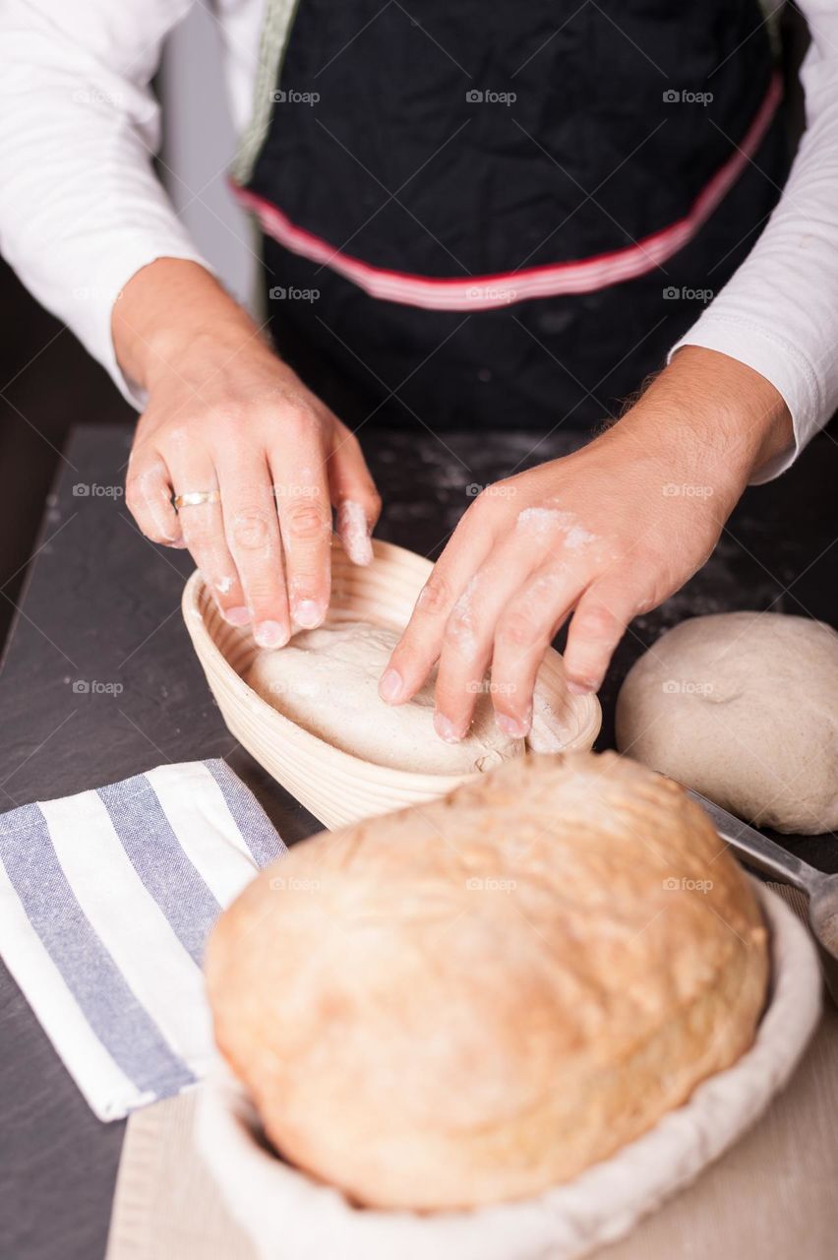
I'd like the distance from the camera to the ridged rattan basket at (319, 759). About 81 cm.
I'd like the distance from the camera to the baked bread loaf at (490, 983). About 64 cm.
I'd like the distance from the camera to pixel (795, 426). About 90 cm.
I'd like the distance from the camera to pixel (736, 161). About 110 cm.
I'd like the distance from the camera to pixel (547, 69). About 102 cm.
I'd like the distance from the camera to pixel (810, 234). About 91 cm.
